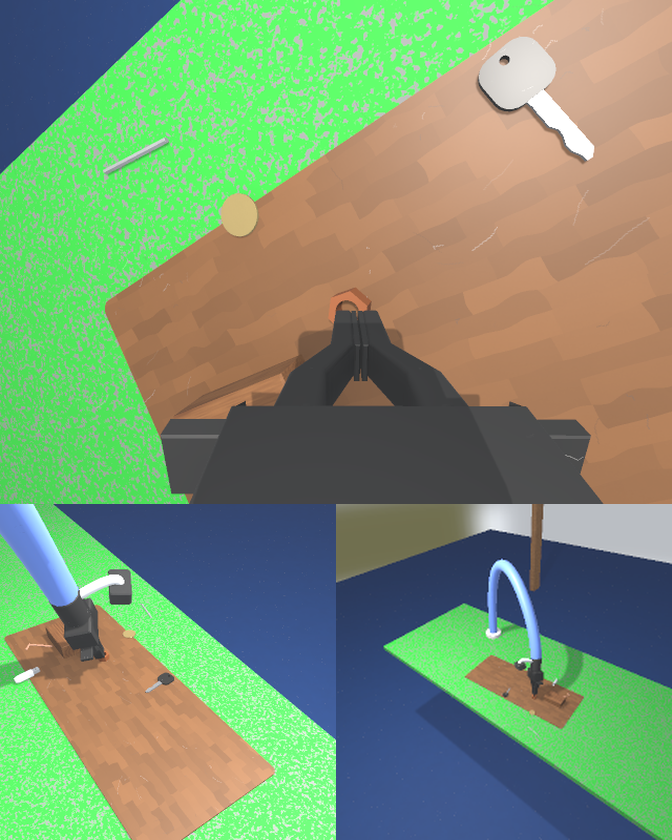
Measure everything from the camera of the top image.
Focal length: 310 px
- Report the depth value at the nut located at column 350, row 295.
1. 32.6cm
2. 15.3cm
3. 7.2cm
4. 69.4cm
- 2. 15.3cm
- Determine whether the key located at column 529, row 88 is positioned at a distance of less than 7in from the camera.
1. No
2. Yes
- 2. Yes
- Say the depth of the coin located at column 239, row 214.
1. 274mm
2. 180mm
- 2. 180mm
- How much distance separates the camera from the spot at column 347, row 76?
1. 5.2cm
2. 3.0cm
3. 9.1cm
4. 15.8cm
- 4. 15.8cm
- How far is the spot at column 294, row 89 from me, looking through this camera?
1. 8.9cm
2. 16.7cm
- 2. 16.7cm
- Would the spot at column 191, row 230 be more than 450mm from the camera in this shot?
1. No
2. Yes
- 1. No
